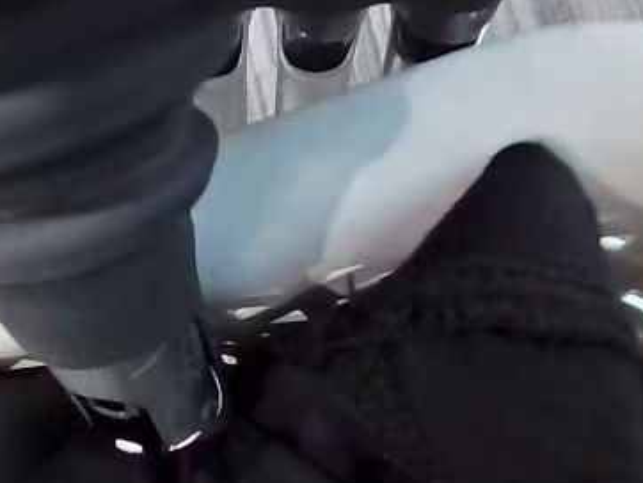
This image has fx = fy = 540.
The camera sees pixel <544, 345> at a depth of 8 cm.
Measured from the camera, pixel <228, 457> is 9 cm away.
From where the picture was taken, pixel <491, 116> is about 9 cm away.
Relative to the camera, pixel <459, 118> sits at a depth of 9 cm.
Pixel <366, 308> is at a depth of 8 cm.
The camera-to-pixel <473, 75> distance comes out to 9 cm.
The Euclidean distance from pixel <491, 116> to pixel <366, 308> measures 4 cm.
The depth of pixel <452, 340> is 8 cm.
